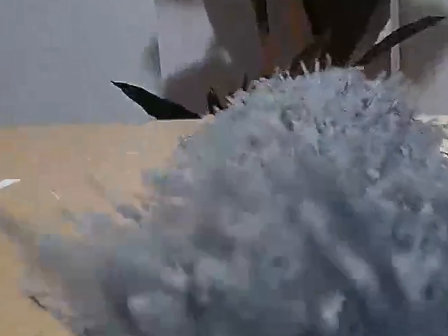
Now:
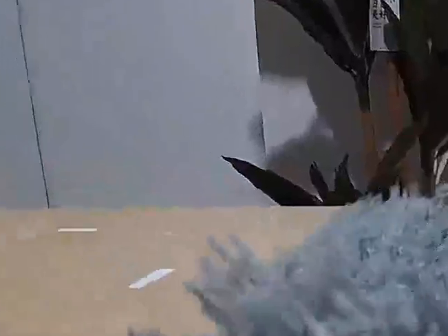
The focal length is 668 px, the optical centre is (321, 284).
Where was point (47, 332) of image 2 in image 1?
out of view
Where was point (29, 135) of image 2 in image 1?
out of view
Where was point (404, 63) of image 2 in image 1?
out of view
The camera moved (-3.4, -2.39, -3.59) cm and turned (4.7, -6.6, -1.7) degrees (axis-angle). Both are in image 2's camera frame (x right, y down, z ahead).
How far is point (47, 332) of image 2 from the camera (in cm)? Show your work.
Match in image 1: out of view, so can't triangulate
Depth ~ 38.9 cm
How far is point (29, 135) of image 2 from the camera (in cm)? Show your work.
Match in image 1: out of view, so can't triangulate
Depth ~ 189.5 cm
